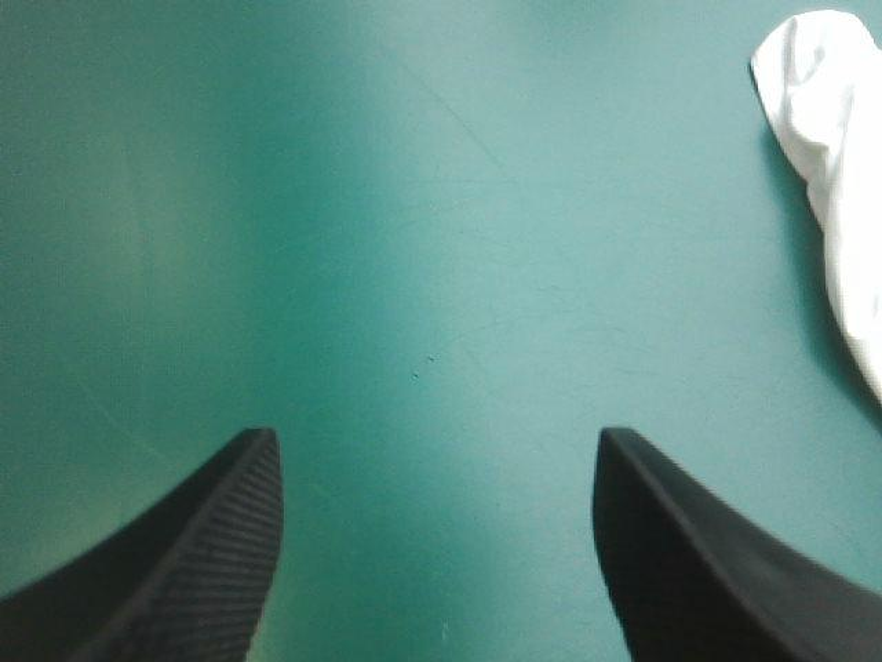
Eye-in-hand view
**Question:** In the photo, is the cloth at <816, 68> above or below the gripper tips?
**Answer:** above

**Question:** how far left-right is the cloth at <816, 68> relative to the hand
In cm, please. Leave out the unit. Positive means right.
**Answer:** 24.5

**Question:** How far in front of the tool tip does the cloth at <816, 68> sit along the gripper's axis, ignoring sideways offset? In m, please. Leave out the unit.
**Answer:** 0.361

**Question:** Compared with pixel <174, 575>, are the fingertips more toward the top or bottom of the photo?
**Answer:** top

